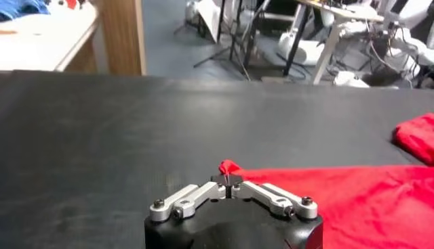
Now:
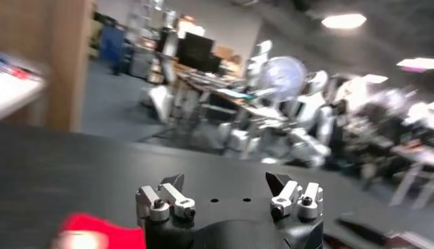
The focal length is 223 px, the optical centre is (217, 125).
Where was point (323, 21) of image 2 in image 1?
out of view
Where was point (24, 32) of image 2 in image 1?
out of view
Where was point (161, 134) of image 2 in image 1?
[217, 56]
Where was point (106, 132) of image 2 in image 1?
[161, 59]
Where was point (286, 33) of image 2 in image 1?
out of view
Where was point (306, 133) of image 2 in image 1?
[411, 34]
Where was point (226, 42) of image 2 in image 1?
out of view
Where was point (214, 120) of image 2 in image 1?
[270, 31]
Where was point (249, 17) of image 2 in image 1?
out of view
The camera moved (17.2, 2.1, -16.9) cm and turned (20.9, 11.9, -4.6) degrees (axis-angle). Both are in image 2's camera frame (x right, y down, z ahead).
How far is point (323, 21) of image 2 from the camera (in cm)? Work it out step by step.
Same point in image 1: out of view, so can't triangulate
Depth ≈ 629.9 cm
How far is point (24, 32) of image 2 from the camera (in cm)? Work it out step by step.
Same point in image 1: out of view, so can't triangulate
Depth ≈ 104.7 cm
